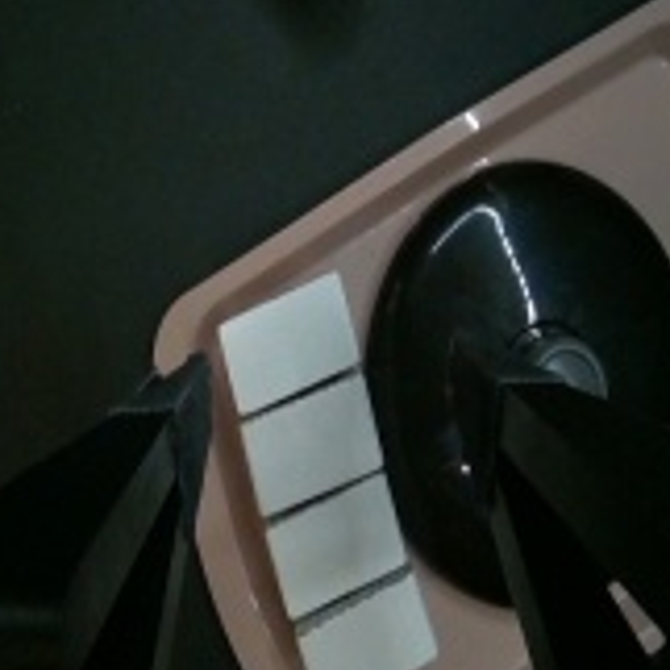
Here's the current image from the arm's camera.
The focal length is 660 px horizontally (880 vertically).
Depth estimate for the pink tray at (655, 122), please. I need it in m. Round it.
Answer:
Around 0.24 meters.
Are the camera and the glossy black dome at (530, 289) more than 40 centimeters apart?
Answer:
no
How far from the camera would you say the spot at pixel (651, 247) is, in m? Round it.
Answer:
I'd say 0.23 meters.
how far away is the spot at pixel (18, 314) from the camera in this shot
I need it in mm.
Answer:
Depth: 214 millimeters.
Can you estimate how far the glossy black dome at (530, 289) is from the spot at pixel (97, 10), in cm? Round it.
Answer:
My estimate is 16 centimeters.
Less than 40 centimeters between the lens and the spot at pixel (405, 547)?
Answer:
yes
